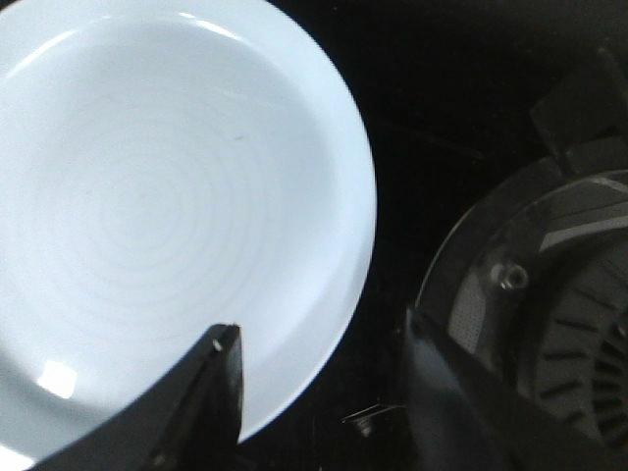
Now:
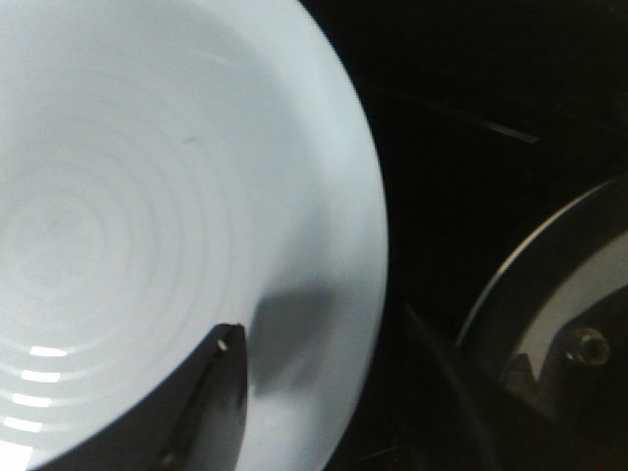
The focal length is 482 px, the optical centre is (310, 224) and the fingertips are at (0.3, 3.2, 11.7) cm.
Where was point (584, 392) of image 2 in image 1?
[511, 310]
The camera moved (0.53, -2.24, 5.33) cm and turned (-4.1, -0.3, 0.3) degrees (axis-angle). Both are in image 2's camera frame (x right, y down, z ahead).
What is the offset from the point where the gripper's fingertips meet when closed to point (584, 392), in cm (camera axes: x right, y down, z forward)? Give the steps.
In image 1: (511, 310)
Lens distortion: small
Without the rotation = (511, 310) rotated by (4.1, 0.3, -0.3) degrees = (512, 274)
Parallax in y = 274 - 392 = -118 px
Pixels from centre = 274 - 224 = 50 px
Depth = (focal length * move down - pixels from centre * move ahead) / parallax = (482 * (-2.24) - 50 * 5.33) / (-118) = (-1079.68 - 266.5) / (-118) = -1346.18 / (-118) = 11.4 cm
Right of the camera = (x - centre x) * depth / focal length = (584 - 310) * 11.4 / 482 = 6.5 cm
Down from the camera = (y - centre y) * depth / focal length = (392 - 224) * 11.4 / 482 = 4.0 cm
Offset = (right, down, depth) - fingertips = (6.5, 4.0, 11.4) - (0.3, 3.2, 11.7) = (6.2, 0.8, -0.3) cm
Would the fingertips close on that exact spot? no
